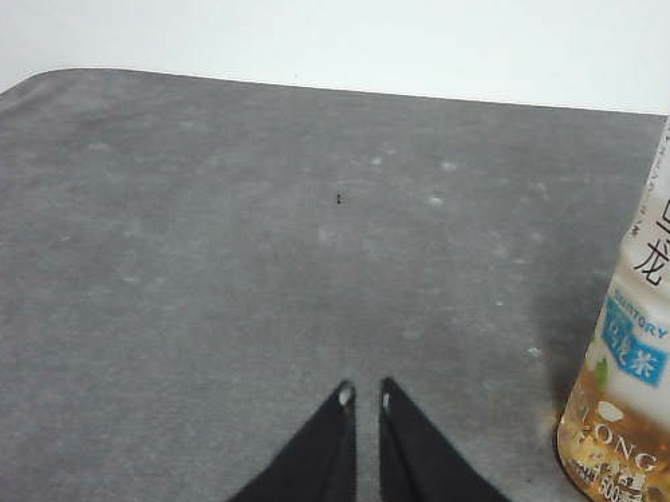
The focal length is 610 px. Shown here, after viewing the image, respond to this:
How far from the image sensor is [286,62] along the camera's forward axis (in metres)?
0.701

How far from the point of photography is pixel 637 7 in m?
0.636

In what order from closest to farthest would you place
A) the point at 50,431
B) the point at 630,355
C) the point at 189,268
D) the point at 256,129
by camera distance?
the point at 630,355 < the point at 50,431 < the point at 189,268 < the point at 256,129

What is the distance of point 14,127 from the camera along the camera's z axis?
0.568 metres

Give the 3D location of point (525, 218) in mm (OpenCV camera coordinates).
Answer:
(146, -25, 458)

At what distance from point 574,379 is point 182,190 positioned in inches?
12.34

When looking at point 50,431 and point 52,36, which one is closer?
point 50,431

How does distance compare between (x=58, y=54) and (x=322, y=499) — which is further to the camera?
(x=58, y=54)

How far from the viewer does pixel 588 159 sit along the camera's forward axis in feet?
1.855

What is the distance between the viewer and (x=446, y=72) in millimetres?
693

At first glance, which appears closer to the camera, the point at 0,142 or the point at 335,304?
the point at 335,304

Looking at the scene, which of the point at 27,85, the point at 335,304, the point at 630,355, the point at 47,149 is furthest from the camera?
the point at 27,85

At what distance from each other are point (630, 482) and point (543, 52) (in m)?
0.555

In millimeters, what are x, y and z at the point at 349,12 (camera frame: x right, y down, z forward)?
(16, -260, 666)

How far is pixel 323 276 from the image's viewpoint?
383 millimetres

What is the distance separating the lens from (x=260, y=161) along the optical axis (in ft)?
1.737

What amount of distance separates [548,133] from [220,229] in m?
0.375

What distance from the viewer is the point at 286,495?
81 mm

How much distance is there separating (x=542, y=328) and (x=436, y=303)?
6.2 centimetres

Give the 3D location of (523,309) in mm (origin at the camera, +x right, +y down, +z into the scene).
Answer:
(113, 35, 360)

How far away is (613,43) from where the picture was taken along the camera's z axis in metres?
0.660

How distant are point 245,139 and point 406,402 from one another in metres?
0.489

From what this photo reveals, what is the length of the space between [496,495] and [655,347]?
0.149 metres
